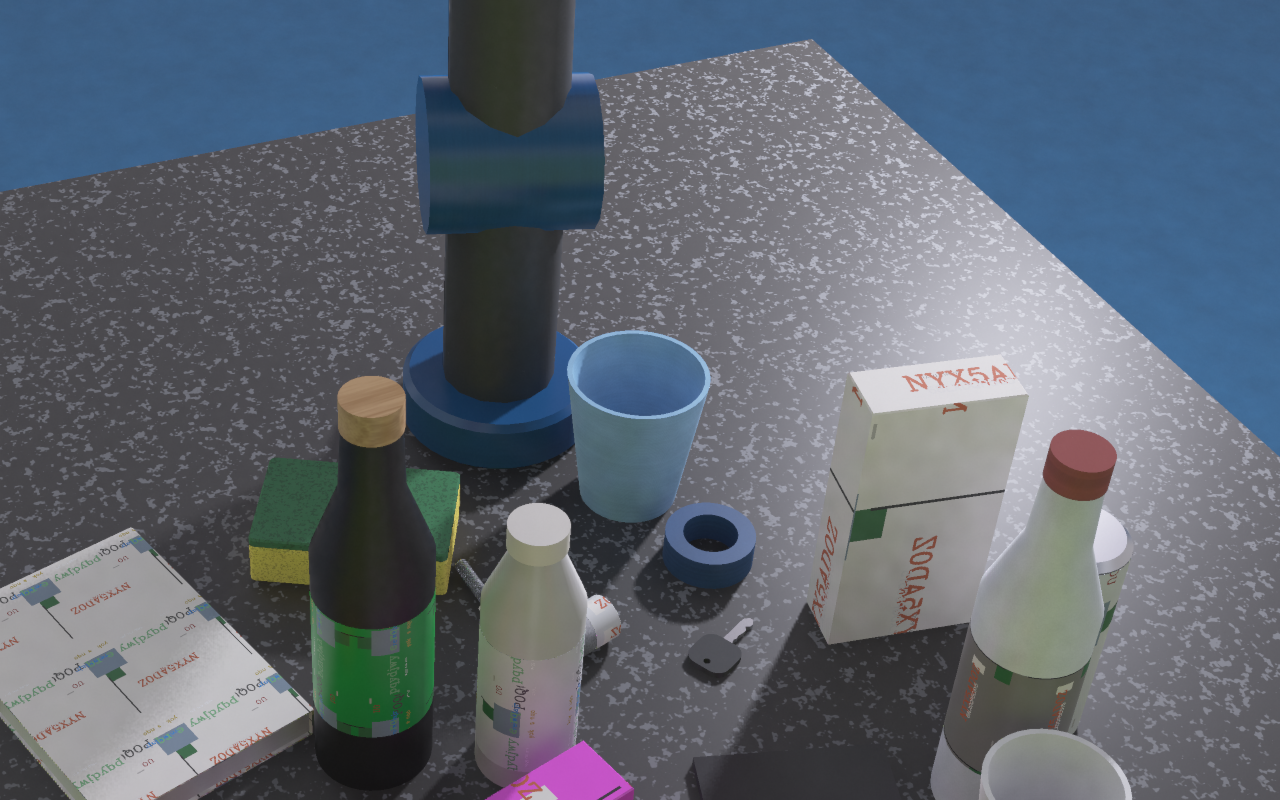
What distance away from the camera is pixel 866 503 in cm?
105.1

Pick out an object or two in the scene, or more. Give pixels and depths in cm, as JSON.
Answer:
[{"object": "box", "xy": [913, 496], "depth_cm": 105.8}, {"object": "bottle", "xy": [529, 648], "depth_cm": 95.2}]

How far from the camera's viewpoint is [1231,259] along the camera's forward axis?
3004mm

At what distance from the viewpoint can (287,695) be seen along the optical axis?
1031 millimetres

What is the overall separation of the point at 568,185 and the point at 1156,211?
2.166 m

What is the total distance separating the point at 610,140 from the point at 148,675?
2.079 ft

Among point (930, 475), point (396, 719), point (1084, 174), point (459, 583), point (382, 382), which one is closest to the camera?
point (382, 382)

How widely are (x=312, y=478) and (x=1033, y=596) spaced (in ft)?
1.408

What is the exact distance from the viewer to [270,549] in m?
1.103

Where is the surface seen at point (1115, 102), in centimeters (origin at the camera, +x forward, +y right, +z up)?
(335.2, 79.7, 49.9)

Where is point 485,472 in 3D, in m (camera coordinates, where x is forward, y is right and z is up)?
(1.207, -0.093, -0.044)

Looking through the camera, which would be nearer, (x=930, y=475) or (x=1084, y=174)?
(x=930, y=475)

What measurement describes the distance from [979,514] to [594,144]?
291mm

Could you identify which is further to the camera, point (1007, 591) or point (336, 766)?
point (336, 766)

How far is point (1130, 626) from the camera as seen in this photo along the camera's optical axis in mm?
1146

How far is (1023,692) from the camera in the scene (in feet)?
3.130

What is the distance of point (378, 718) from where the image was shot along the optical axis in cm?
97.6

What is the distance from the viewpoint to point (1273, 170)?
3218 mm
